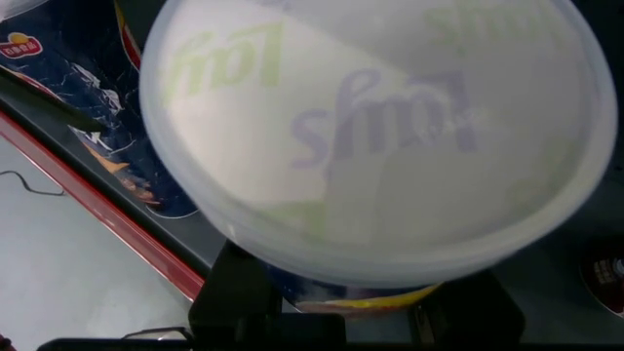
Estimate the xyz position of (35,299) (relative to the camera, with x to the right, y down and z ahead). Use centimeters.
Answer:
(-95.0, 43.1, 109.6)

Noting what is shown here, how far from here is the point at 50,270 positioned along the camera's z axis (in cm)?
113.1

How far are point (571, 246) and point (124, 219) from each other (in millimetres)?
382

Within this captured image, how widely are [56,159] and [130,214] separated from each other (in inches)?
3.51

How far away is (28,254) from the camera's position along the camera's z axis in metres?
1.16

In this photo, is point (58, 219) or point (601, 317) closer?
point (601, 317)

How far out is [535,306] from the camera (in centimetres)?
24.0

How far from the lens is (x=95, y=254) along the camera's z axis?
114.4cm

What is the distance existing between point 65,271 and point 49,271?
6.0 cm

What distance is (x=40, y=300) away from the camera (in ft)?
3.59

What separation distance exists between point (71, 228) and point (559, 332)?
143.9 centimetres

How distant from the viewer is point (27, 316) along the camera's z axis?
107.7 centimetres

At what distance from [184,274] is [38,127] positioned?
0.21m

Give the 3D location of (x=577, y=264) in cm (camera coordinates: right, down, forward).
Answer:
(21.7, 7.3, 25.8)

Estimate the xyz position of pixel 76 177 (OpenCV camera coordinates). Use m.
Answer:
(-0.212, 0.003, 0.287)

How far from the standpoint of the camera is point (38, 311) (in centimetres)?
108.2

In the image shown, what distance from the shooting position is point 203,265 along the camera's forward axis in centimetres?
25.7

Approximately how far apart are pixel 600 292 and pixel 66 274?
142.2 cm

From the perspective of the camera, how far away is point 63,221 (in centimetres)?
119.7

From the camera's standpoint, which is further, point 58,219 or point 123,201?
point 58,219
